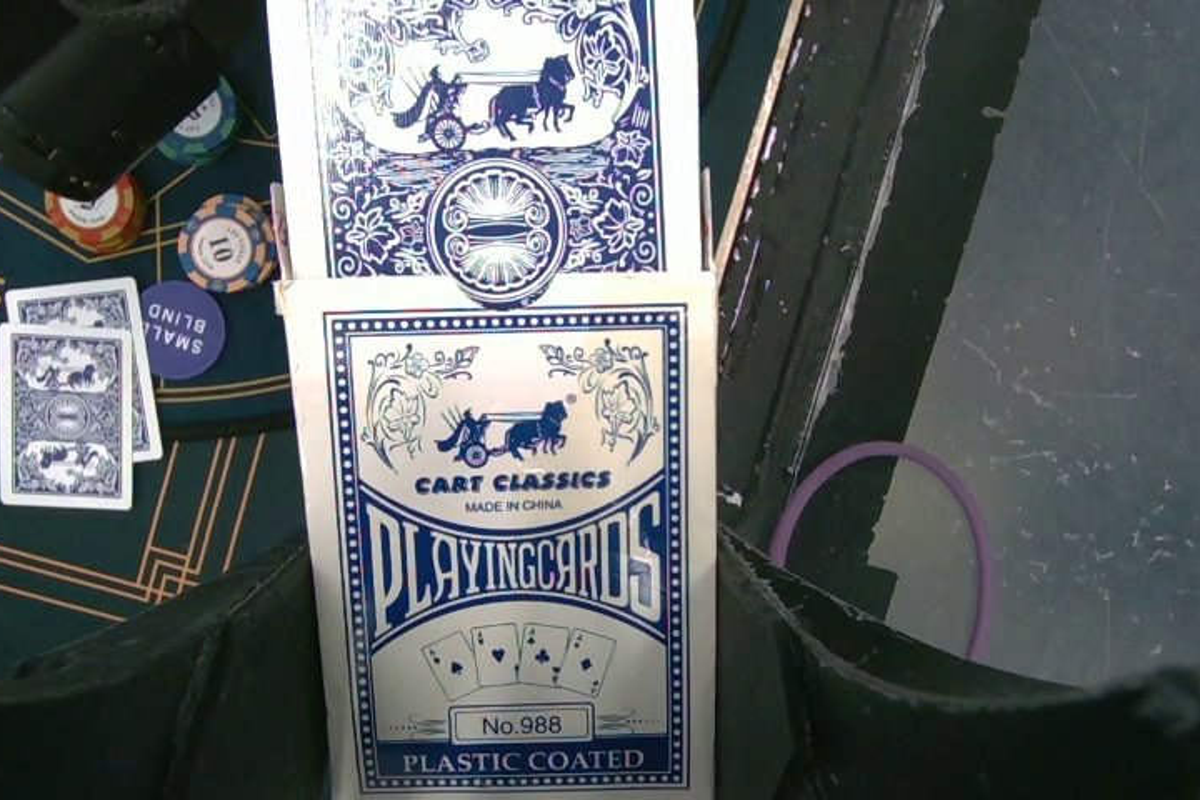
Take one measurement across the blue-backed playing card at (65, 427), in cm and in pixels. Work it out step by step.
Real size ≈ 8.8 cm
Edge pixels: (65, 327), (65, 507)
Apparent size = 507 − 327 = 180 px
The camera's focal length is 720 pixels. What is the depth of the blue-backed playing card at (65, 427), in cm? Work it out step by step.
Distance from the camera = focal length × real size / apparent size = 720 × 8.8 / 180 = 35.2 cm
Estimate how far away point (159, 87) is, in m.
0.17
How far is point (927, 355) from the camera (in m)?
0.36
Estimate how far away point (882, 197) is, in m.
0.35
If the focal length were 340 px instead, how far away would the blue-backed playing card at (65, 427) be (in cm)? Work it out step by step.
Distance from the camera = focal length × real size / apparent size = 340 × 8.8 / 180 = 16.6 cm
